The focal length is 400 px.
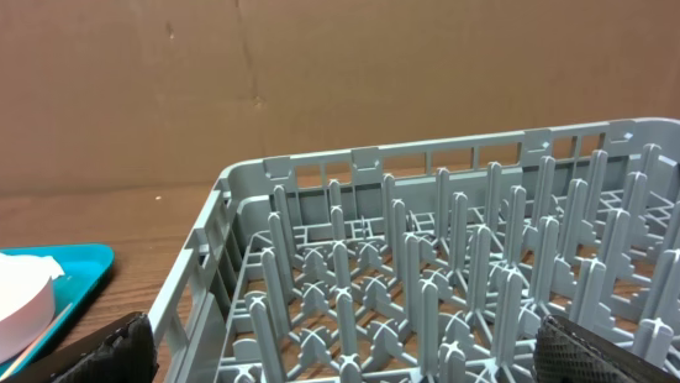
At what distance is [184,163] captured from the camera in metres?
0.63

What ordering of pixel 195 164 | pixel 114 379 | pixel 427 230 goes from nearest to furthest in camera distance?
pixel 114 379, pixel 427 230, pixel 195 164

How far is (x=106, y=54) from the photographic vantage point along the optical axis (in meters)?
0.56

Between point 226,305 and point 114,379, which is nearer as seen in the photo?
point 114,379

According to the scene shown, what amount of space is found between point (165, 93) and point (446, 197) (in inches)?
16.70

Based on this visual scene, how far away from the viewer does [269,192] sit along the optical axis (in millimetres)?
440

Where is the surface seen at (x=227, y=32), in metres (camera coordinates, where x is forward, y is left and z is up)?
(0.540, 0.152, 0.215)

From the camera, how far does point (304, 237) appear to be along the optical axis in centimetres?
44.4

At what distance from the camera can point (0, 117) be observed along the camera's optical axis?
608mm

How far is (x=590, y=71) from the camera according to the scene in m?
0.55

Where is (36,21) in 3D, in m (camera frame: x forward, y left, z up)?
(0.540, 0.412, 0.230)

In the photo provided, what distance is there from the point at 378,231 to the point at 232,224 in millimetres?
157

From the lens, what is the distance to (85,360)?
0.07 m

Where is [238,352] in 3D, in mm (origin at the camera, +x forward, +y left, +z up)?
(300, 76, -121)

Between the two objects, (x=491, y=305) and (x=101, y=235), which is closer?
(x=491, y=305)

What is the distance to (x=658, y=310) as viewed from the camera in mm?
278

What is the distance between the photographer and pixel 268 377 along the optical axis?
0.889ft

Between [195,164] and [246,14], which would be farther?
[195,164]

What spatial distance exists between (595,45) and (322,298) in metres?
0.50

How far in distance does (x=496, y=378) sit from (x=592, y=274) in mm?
95

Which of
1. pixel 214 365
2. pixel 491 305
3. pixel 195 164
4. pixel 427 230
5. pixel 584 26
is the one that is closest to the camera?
pixel 214 365

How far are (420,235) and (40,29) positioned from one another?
576 millimetres

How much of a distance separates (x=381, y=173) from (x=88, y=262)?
35.2cm
